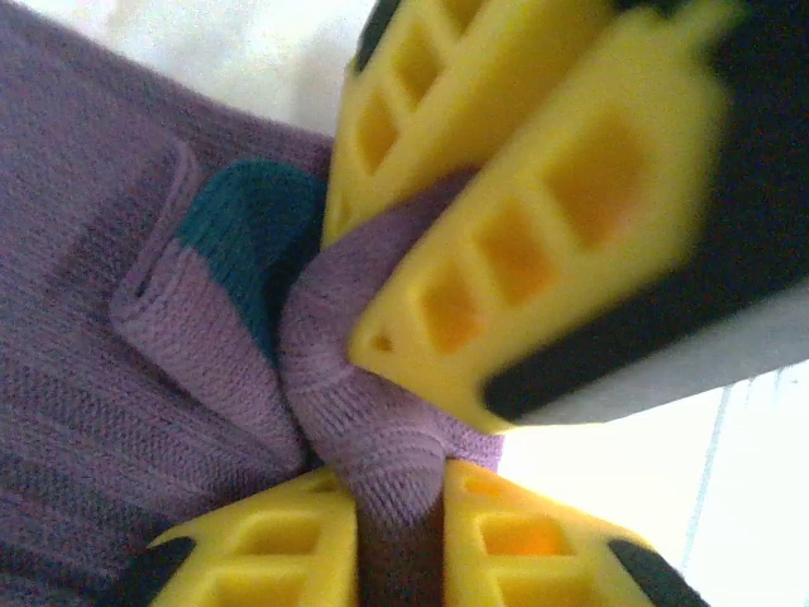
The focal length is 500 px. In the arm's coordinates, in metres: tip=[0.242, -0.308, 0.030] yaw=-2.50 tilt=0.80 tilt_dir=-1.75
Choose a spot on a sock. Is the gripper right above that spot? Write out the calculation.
Sock: pixel (381, 431)
Going straight down, the gripper lands at: (362, 473)
Gap right in the image ~ -0.015 m, after correcting for the viewing angle (in raw pixels, the point is right of the landing spot)
Gap up in the image ~ 0.015 m
Image right, in the arm's axes = (cos(yaw), sin(yaw)) = (cos(-2.50), sin(-2.50)) = (-0.801, -0.598)
Image up, in the arm's axes = (-sin(yaw), cos(yaw)) = (0.598, -0.801)
Move = gap right * image right + gap up * image up = -0.015 * (-0.801, -0.598) + 0.015 * (0.598, -0.801) = (0.021, -0.003) m
Target = tip + move = (0.242, -0.308) + (0.021, -0.003) = (0.263, -0.311) m
Length of the move = sqrt(0.021**2 + (-0.003)**2) = 0.021 m
Lined up (within 0.02 m)? 0.021 >= 0.02, so no
